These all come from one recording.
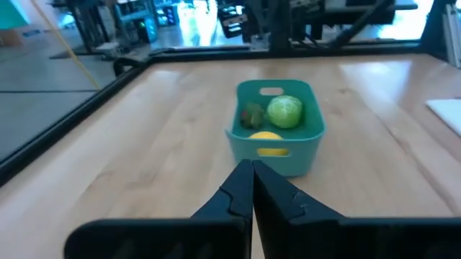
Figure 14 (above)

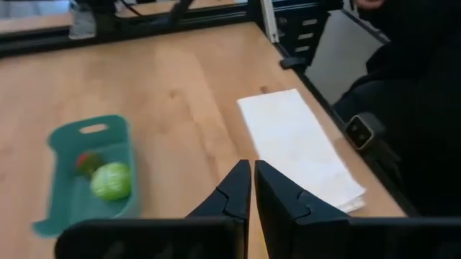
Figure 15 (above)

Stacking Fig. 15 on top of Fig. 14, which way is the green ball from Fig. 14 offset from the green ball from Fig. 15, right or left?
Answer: Right.
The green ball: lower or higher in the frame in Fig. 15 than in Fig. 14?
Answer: Lower.
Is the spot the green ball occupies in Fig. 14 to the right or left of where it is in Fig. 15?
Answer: Right.
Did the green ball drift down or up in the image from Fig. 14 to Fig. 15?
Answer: Down.
